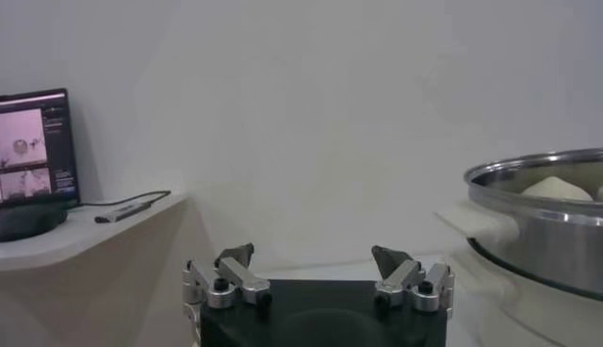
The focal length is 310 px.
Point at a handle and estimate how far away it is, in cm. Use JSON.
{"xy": [480, 223], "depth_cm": 29.1}
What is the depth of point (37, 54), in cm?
69.4
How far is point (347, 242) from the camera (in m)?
0.673
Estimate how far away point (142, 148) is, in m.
0.693
